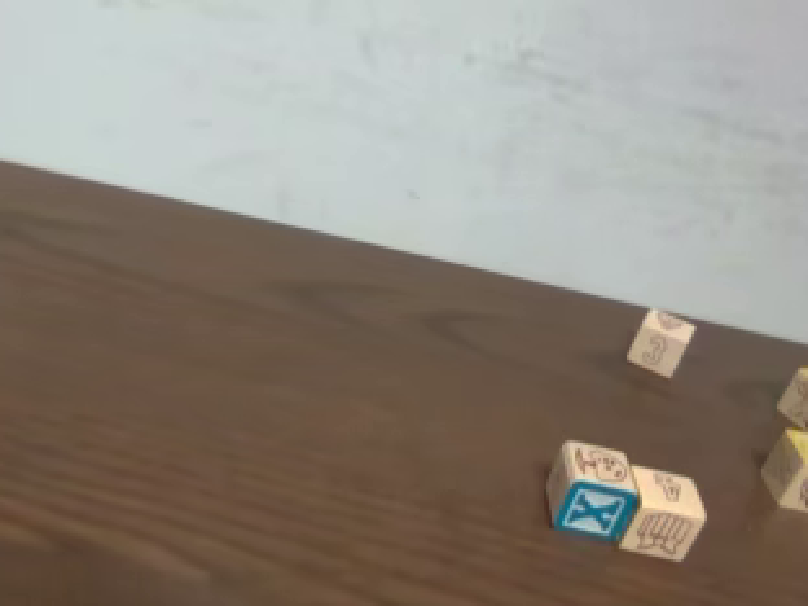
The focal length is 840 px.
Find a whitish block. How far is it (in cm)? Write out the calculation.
Location: (666, 521)
Opposite edges: (657, 554), (672, 475)
Apparent size = sqrt((672 - 657)^2 + (554 - 475)^2) = 80 px
Physical size: about 3.6 cm
Depth = focal length * physical size / apparent size = 840 * 3.6 / 80 = 37.8 cm
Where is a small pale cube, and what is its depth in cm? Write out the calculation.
Location: (591, 488)
Opposite edges: (583, 531), (603, 448)
Apparent size = sqrt((603 - 583)^2 + (531 - 448)^2) = 85 px
Physical size: about 4.0 cm
Depth = focal length * physical size / apparent size = 840 * 4.0 / 85 = 39.5 cm
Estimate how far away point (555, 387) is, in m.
0.496
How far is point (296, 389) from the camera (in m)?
0.440
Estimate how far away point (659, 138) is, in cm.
56.0
